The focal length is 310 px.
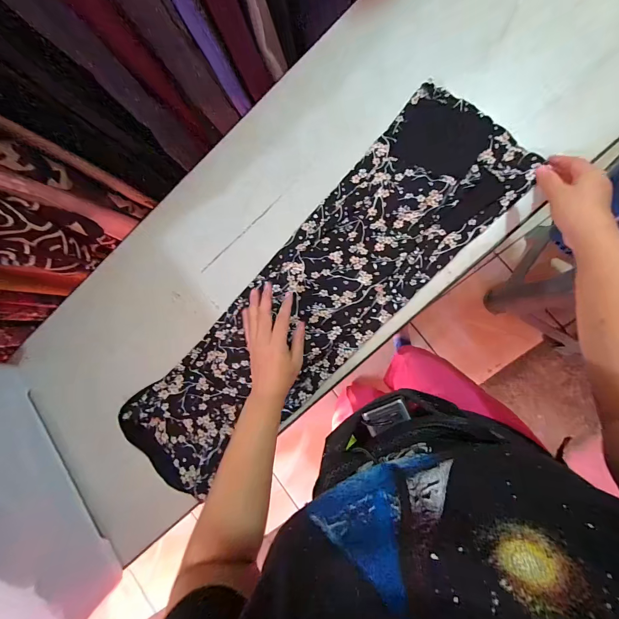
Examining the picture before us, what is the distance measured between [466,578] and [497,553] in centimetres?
2.3

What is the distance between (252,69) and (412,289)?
18.79 inches

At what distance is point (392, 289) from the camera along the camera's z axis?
47.4 cm

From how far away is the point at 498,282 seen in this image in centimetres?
106.1

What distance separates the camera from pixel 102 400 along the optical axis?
0.579 m

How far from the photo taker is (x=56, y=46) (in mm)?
368

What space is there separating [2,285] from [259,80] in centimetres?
61.8

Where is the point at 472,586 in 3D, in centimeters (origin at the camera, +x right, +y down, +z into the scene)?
(9.0, 15.4, 17.1)

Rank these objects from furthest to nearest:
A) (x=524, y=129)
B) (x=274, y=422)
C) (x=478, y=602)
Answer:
(x=524, y=129)
(x=274, y=422)
(x=478, y=602)

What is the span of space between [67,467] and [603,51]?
1065 millimetres

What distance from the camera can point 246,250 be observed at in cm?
52.9

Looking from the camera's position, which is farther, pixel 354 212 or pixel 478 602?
pixel 354 212

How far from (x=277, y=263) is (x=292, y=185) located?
14.1 centimetres

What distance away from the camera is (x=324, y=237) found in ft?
1.576

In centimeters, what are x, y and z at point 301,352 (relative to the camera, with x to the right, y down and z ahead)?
(-1.1, 6.1, 43.9)

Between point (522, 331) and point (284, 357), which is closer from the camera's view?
point (284, 357)

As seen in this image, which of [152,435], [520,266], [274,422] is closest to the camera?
[274,422]

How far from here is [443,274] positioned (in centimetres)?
47.2

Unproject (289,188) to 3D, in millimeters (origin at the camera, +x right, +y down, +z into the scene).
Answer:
(-34, -207, 526)

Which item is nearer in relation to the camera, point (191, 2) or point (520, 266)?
point (191, 2)

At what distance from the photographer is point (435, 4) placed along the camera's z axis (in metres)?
0.483

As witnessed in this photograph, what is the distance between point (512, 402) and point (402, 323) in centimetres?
88.9

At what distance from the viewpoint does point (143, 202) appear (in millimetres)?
648
